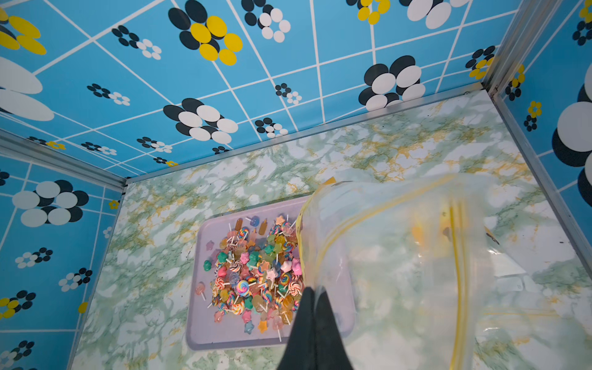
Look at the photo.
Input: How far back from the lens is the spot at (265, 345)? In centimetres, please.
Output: About 39.5 cm.
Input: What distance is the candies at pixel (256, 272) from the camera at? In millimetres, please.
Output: I'd estimate 423 mm.
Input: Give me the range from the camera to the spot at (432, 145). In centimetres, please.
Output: Roughly 46.1 cm from the viewpoint.
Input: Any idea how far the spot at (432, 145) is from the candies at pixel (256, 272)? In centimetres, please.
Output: Around 45.7 cm, point to point.
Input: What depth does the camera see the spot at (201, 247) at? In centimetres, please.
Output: 52.2 cm.
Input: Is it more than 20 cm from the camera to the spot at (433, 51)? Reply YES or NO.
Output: YES
